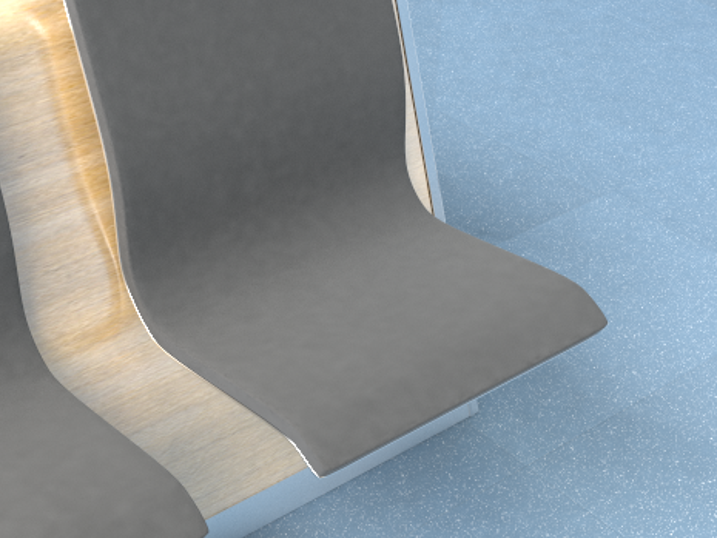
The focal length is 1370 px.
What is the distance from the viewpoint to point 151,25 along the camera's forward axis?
5.70 ft

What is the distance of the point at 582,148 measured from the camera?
3.07 metres

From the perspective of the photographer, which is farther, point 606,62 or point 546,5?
point 546,5

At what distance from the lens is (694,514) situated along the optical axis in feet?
6.93

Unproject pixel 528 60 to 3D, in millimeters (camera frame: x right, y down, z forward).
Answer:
(415, -514, 3445)

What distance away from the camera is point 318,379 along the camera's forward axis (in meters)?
1.68

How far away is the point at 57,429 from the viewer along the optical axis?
1.61 metres

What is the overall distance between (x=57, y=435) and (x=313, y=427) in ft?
1.00

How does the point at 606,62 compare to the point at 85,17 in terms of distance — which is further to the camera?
the point at 606,62

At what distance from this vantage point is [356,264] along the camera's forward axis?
6.39ft

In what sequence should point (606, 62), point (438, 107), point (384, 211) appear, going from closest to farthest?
point (384, 211) < point (438, 107) < point (606, 62)

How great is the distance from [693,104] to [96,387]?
191 centimetres

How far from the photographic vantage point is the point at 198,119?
179 cm

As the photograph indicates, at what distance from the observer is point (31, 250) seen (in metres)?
1.75

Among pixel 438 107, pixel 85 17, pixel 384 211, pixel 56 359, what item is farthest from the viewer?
pixel 438 107

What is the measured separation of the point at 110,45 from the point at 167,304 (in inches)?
14.0

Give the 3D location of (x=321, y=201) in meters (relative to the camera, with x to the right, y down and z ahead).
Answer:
(-0.05, -0.10, 1.98)

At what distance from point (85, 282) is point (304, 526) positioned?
52 centimetres

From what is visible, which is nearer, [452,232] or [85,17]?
[85,17]

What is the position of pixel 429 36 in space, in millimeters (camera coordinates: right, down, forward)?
(179, -596, 3553)

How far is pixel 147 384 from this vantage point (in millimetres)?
1881

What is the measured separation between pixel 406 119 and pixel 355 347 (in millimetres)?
497

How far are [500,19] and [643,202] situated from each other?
37.6 inches
